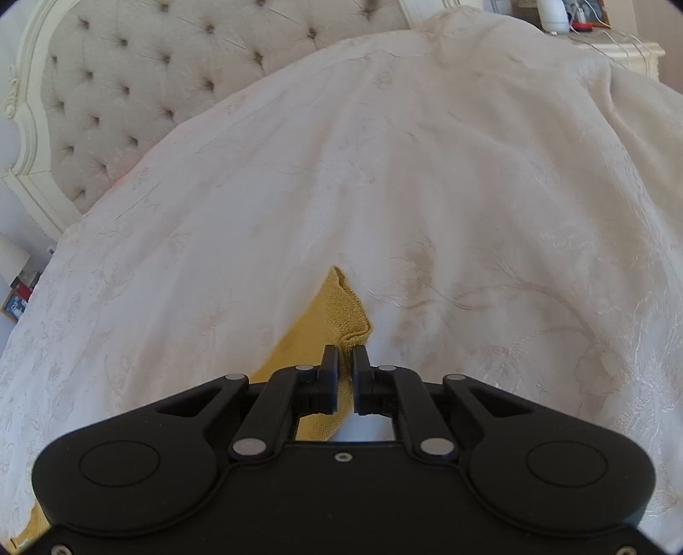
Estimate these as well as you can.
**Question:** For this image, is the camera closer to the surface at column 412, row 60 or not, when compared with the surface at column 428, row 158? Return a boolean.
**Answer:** false

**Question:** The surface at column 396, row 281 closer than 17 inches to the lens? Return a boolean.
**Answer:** true

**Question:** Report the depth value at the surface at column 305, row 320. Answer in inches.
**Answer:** around 8.3 inches

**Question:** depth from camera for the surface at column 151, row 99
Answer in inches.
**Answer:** around 27.3 inches

